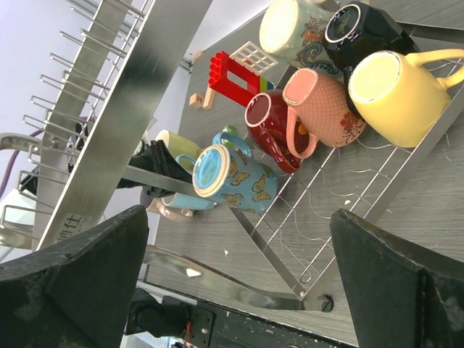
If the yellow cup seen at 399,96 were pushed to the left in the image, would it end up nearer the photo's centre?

yes

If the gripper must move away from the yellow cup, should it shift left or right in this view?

left

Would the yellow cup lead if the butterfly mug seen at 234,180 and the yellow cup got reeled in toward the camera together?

yes

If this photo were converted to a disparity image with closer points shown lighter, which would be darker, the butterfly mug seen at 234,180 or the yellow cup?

the butterfly mug

